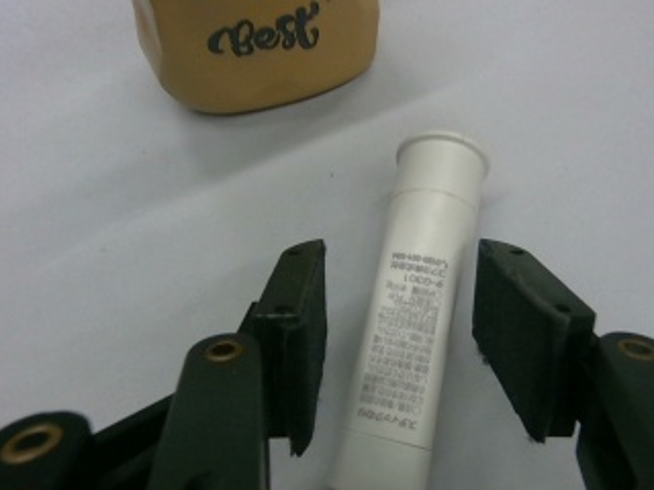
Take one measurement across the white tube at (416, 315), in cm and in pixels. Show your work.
Real span: about 1.8 cm
Endpoints: (371, 307), (449, 322)
Span in the image = sqrt((449 - 371)^2 + (322 - 307)^2) = 79 px
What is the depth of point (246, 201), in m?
0.143
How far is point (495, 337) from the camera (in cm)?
8.7
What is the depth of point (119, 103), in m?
0.167
